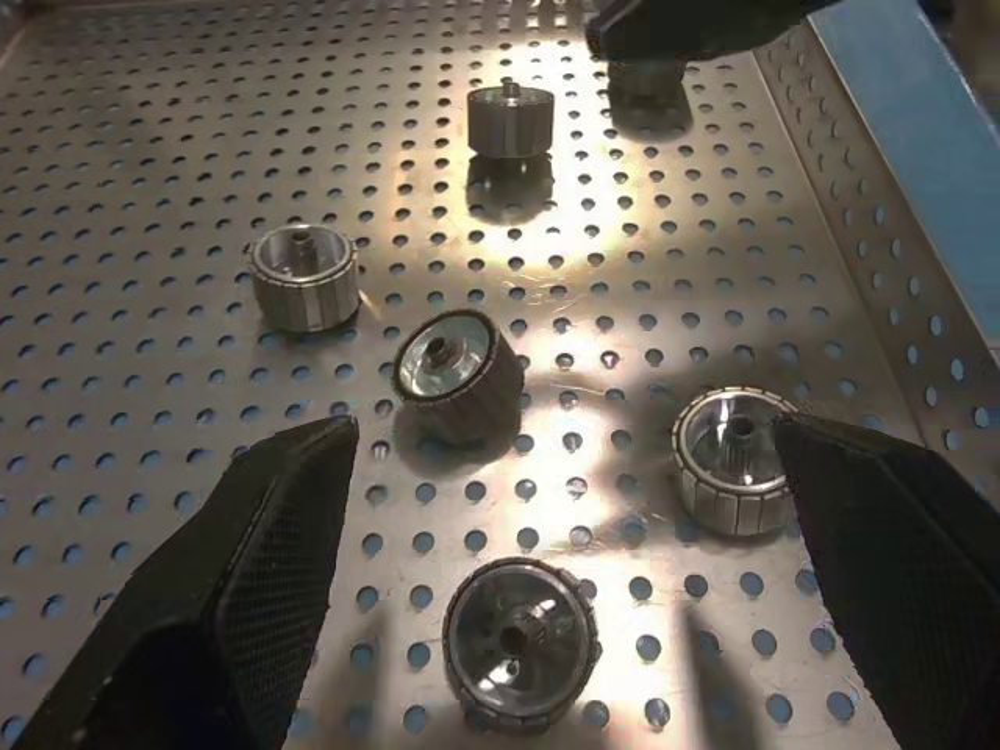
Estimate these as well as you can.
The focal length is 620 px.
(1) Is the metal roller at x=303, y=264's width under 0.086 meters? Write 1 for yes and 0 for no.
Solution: 1
